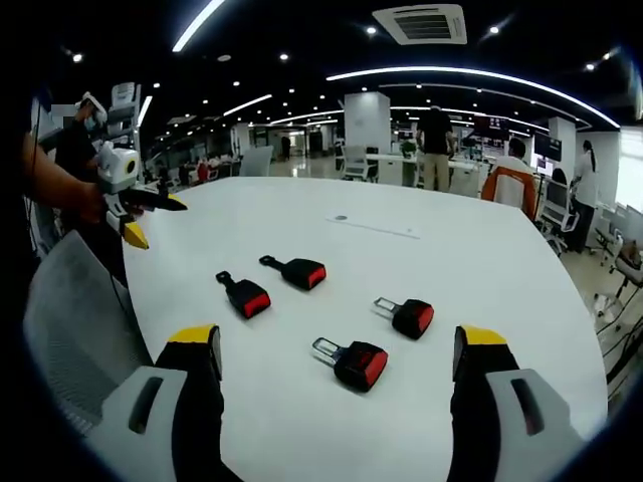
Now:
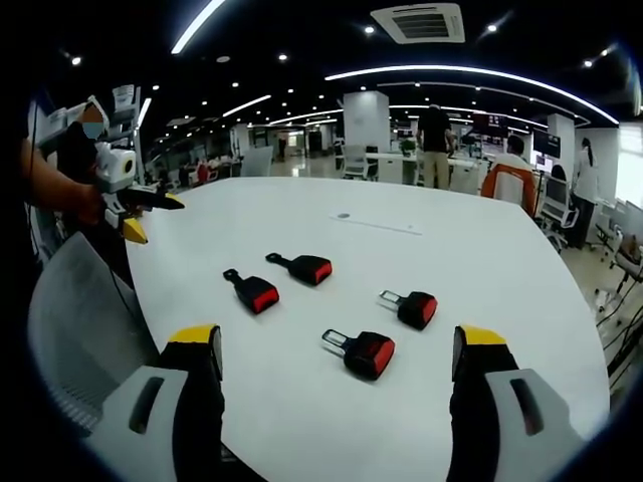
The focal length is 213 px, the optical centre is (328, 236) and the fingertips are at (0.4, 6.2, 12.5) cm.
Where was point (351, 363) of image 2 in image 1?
[341, 373]
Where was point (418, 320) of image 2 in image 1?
[413, 329]
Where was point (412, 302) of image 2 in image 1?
[407, 310]
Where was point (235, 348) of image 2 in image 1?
[225, 354]
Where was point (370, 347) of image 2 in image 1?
[361, 358]
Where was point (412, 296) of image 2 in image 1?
[408, 304]
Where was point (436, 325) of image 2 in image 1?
[432, 334]
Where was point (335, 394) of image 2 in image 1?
[324, 405]
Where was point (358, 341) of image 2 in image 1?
[349, 351]
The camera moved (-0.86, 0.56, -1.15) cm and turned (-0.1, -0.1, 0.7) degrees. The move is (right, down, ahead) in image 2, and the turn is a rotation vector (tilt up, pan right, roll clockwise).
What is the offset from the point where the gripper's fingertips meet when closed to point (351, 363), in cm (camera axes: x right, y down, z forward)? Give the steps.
Match in image 1: (341, 373)
Lens distortion: too large to triangulate
Estimated depth ≈ 20.7 cm
Right of the camera ≈ 2.6 cm
Down from the camera ≈ 14.3 cm
From the fingertips = (right, down, depth) - fingertips = (2.6, 14.3, 20.7) - (0.4, 6.2, 12.5) = (2.2, 8.1, 8.2) cm
Would closing now pinch that exact spot? no
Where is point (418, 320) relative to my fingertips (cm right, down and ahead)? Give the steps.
Match in image 1: (413, 329)
Lens distortion: too large to triangulate
Estimated depth ≈ 25.3 cm
Right of the camera ≈ 12.2 cm
Down from the camera ≈ 11.5 cm
From the fingertips = (right, down, depth) - fingertips = (12.2, 11.5, 25.3) - (0.4, 6.2, 12.5) = (11.8, 5.3, 12.8) cm
Would closing now pinch that exact spot? no
